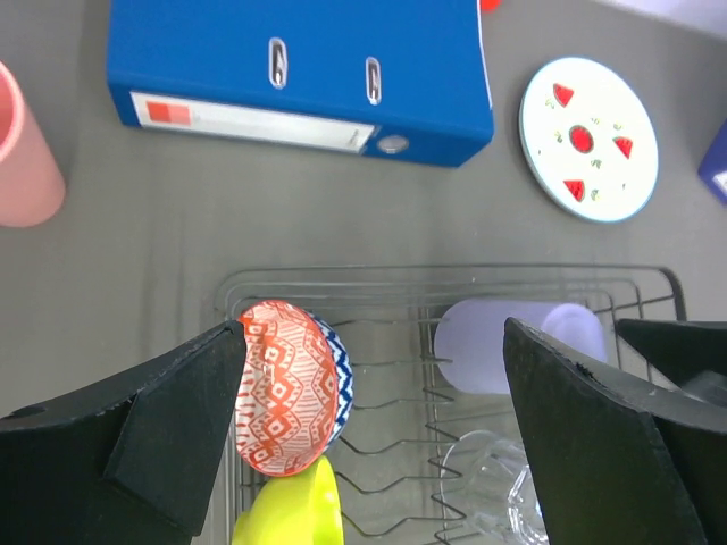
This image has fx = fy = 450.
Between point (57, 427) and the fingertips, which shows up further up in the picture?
The fingertips are further up in the picture.

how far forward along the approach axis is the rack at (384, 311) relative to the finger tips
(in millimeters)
About 164 millimeters along the axis.

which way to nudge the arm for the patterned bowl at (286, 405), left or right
Left, as far as I can tell.

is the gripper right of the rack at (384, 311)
no

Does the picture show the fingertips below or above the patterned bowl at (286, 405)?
The fingertips appear above the patterned bowl at (286, 405) in the picture.

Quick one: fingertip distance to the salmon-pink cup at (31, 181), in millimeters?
Something like 258 millimeters.

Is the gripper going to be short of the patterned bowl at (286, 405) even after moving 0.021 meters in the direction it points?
yes

